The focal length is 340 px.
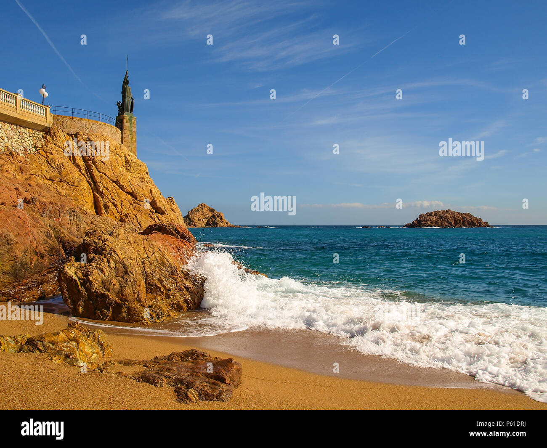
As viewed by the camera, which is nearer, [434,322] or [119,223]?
[434,322]

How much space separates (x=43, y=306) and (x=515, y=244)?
5155 centimetres

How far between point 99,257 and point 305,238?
55.8m

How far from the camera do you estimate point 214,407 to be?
14.2 ft

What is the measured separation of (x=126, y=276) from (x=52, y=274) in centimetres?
349

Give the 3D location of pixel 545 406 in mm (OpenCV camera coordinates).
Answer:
(4192, 2818, 5188)

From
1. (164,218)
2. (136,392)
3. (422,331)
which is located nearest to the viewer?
(136,392)

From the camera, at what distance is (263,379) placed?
5.81 m

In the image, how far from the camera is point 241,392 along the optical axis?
4977 millimetres

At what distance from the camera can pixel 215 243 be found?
47.0 meters

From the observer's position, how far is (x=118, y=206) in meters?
25.2

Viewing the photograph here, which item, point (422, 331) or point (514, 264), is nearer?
point (422, 331)

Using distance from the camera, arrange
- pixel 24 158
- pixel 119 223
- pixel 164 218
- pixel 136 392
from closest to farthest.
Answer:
pixel 136 392 < pixel 119 223 < pixel 24 158 < pixel 164 218

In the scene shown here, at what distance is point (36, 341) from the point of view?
536 cm

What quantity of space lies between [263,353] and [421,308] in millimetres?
6139

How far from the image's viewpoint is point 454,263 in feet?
75.7

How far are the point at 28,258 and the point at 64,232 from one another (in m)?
1.80

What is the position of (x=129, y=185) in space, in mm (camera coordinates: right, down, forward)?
(-11482, -3051, 26781)

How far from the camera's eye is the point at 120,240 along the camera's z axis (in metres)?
10.2

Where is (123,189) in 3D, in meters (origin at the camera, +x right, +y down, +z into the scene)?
(-11.78, -2.67, 26.33)

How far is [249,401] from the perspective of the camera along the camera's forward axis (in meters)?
4.66

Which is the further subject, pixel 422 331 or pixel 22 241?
pixel 22 241
